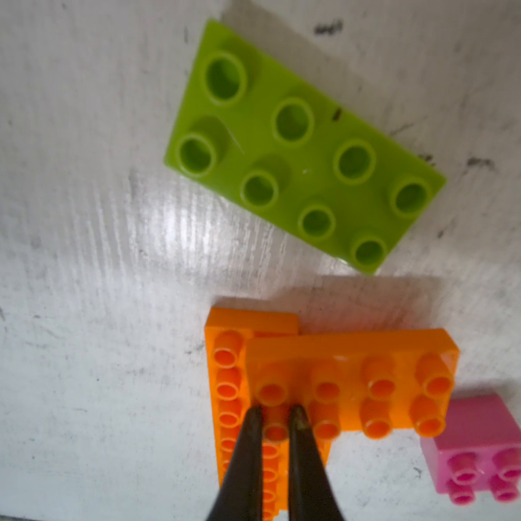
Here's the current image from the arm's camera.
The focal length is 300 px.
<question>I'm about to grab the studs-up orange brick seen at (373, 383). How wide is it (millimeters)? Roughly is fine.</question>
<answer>About 33 millimeters, judging by the image.</answer>
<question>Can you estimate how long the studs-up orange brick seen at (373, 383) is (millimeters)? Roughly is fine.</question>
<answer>My estimate is 64 millimeters.</answer>
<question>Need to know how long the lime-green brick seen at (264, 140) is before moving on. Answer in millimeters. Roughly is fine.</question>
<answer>Around 63 millimeters long.</answer>
